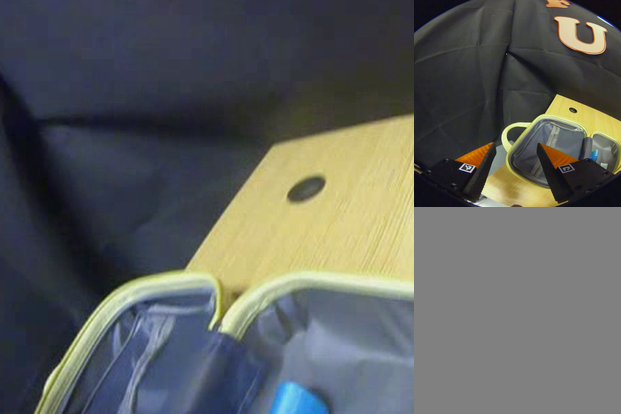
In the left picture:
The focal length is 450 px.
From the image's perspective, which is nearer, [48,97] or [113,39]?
[113,39]

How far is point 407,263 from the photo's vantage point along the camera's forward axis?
13.15 inches

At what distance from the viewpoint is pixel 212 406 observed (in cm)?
28.0

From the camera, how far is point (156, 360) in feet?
1.317

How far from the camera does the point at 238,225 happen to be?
56.6 centimetres

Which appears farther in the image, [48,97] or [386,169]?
[48,97]

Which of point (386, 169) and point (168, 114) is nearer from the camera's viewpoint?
point (386, 169)

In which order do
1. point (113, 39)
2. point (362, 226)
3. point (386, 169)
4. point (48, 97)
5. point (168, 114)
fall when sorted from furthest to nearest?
point (48, 97) → point (168, 114) → point (113, 39) → point (386, 169) → point (362, 226)

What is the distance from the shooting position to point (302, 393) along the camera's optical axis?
0.877 ft

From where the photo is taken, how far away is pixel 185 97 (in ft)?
2.005

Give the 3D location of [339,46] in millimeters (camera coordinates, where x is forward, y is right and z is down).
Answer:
(436, 126, -200)

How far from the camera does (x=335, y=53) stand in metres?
0.445

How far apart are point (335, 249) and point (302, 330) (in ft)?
0.381

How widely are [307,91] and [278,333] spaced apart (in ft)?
1.100

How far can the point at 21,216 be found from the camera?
0.709 metres

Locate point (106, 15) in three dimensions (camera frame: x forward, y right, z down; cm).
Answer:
(54.9, -16.5, -29.1)

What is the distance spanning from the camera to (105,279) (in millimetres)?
862

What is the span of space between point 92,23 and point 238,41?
235 millimetres

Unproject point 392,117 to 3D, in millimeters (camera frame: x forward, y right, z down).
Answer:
(488, 214, -127)

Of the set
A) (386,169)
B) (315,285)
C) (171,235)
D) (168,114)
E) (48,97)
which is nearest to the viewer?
(315,285)

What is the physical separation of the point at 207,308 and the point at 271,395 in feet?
0.392

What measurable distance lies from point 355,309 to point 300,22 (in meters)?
0.342

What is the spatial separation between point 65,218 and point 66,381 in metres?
0.454
